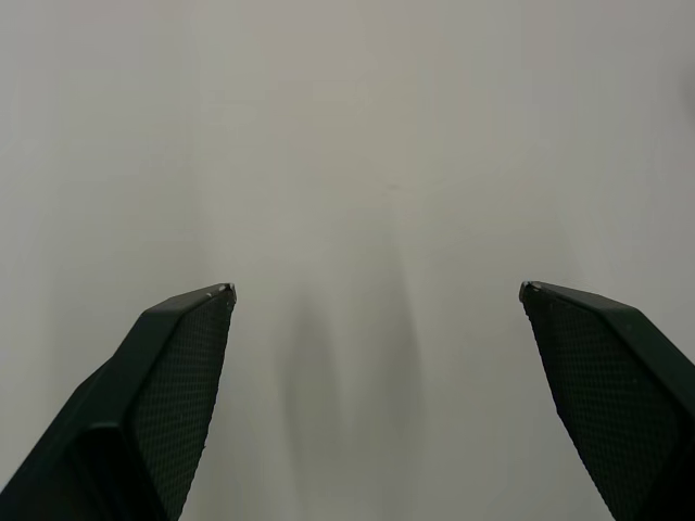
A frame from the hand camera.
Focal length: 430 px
### I'd like the distance from the camera to point column 425, row 418. A rough figure will do. Reply in plain English.
Roughly 6 inches.

### Say the depth of point column 180, row 300. A rough figure will do. Reply in plain English.
Approximately 3 inches.

### Depth to point column 616, row 313, please. A rough figure will do. Reply in plain English.
I'd estimate 3 inches.

### What depth does the camera see point column 614, row 345 at? A rough figure will do. Reply in plain English.
Estimated at 3 inches.

### Which of point column 615, row 348 and point column 200, row 240 is the camera farther from? Reply in plain English.
Point column 200, row 240 is farther.

